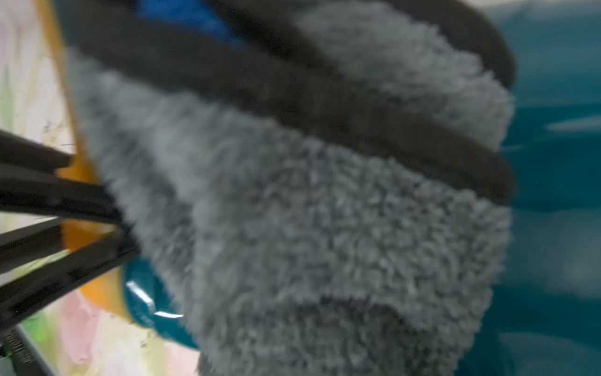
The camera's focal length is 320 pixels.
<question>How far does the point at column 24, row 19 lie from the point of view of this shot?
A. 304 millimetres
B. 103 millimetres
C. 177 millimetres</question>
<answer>A</answer>
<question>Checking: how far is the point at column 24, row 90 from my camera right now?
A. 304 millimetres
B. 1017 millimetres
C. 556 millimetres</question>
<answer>A</answer>
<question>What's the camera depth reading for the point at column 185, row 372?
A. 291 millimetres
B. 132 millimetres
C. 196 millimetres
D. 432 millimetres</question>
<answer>C</answer>
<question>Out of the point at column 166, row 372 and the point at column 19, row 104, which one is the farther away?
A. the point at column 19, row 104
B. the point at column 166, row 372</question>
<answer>A</answer>
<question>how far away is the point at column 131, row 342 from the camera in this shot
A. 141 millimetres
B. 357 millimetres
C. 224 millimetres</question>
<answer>C</answer>
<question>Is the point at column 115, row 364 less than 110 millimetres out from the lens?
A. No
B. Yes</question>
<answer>A</answer>
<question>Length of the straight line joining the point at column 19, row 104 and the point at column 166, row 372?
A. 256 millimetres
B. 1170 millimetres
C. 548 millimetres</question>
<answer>A</answer>
